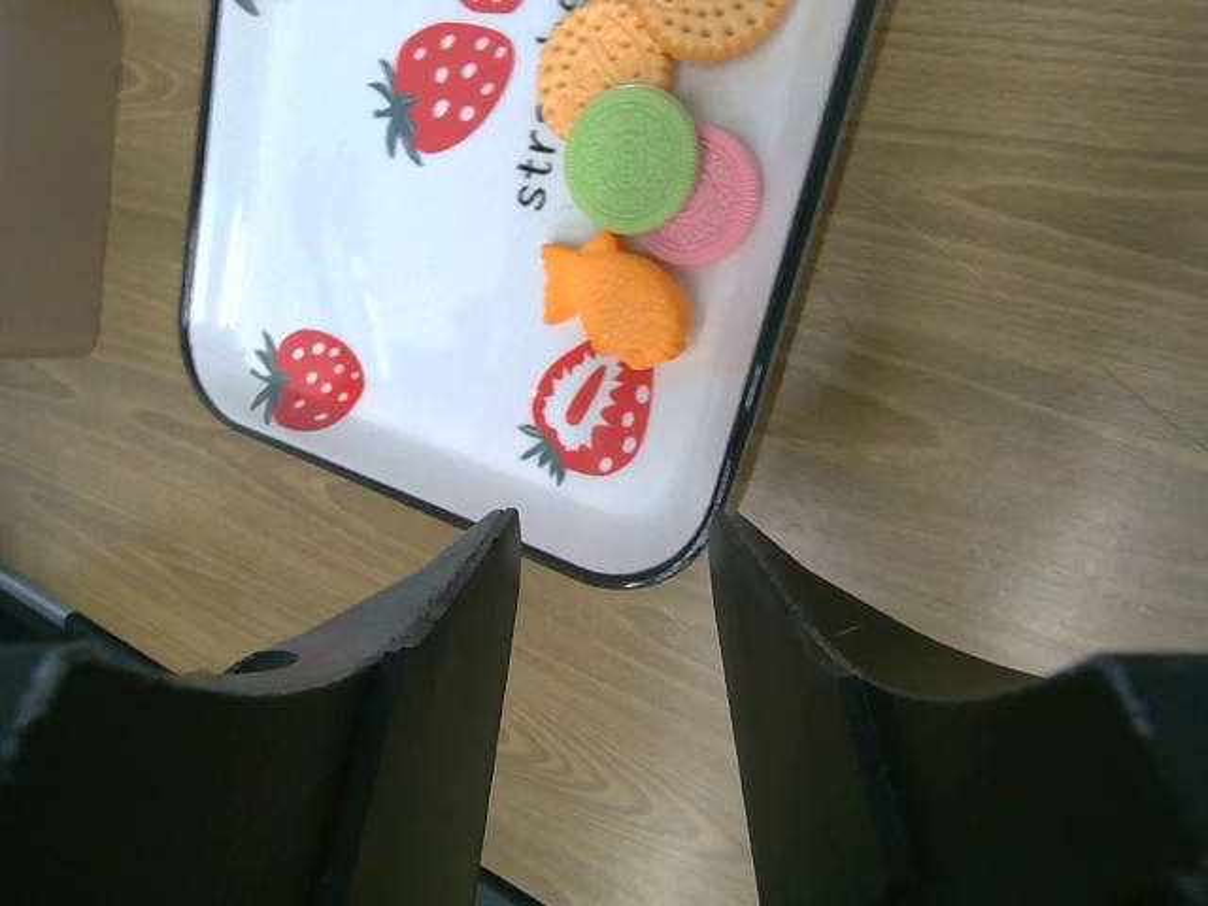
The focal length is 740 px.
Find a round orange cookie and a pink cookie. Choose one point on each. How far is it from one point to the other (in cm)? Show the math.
Round orange cookie: at (597, 51), depth ~ 23.9 cm
Pink cookie: at (714, 221), depth ~ 23.5 cm
Difference across the image ~ 6.8 cm
Depth difference = 23.9 - 23.5 = 0.4 cm
Distance = sqrt(difference across the image**2 + depth difference**2) = sqrt(6.8**2 + 0.4**2) = 6.8 cm
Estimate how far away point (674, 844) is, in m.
0.289
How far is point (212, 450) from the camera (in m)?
0.364
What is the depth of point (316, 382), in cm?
32.3
